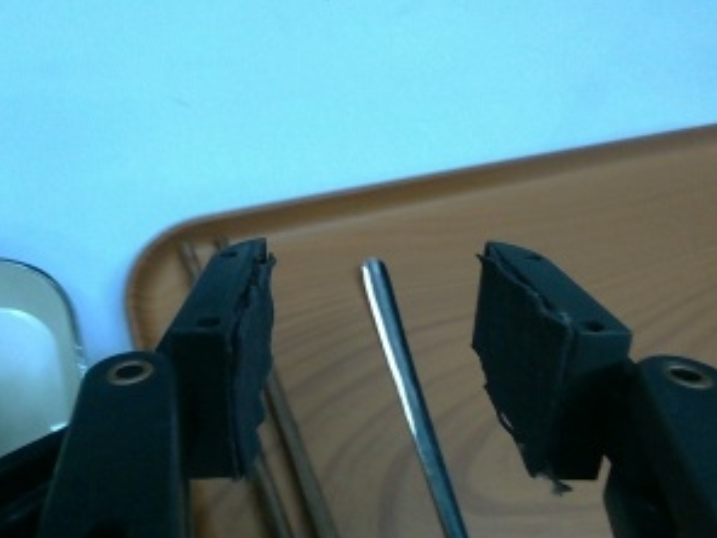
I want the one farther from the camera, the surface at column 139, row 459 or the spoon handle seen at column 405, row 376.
The spoon handle seen at column 405, row 376

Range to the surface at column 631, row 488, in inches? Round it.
3 inches

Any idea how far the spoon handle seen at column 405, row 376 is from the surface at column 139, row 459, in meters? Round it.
0.14 meters

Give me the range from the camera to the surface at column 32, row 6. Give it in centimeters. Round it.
27 centimeters

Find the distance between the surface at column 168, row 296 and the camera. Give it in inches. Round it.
7 inches

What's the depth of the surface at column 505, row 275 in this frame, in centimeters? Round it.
9 centimeters

